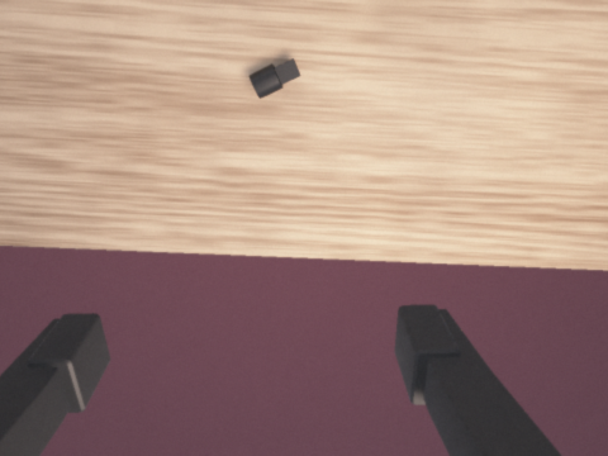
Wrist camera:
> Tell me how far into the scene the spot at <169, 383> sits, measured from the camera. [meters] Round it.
1.7 metres
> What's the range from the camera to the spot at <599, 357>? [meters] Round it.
1.7 metres
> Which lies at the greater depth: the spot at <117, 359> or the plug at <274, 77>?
the spot at <117, 359>
